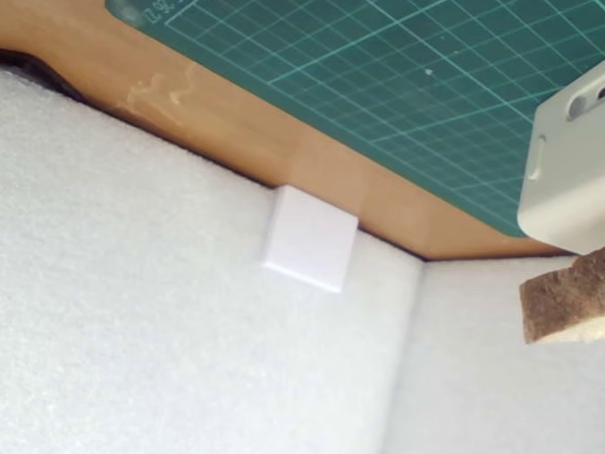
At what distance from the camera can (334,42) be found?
0.307 m

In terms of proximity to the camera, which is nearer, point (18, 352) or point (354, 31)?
point (354, 31)

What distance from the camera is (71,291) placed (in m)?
0.434

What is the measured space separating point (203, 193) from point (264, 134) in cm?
7.9

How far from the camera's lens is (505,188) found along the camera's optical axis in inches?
15.77

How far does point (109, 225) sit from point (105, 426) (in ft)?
0.419

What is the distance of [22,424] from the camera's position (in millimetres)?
413

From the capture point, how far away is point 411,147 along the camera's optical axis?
0.386m

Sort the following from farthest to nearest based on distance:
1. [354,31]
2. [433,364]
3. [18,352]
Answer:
[433,364], [18,352], [354,31]

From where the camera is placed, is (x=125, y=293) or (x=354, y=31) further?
(x=125, y=293)

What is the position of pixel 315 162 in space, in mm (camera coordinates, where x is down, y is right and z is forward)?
(-44, 8, 455)

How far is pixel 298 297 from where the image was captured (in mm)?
520

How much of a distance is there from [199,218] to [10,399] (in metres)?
0.162

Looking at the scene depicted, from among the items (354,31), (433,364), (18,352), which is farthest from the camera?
(433,364)

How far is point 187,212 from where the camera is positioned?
479mm

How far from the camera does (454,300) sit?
0.553 metres

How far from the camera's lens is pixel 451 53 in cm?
28.7

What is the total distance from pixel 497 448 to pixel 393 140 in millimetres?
244

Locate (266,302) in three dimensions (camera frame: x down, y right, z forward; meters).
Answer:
(0.057, -0.027, 0.506)

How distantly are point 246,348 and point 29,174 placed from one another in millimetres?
184

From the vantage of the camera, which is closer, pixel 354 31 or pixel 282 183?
pixel 354 31

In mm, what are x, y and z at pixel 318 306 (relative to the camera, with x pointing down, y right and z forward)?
(64, 12, 531)
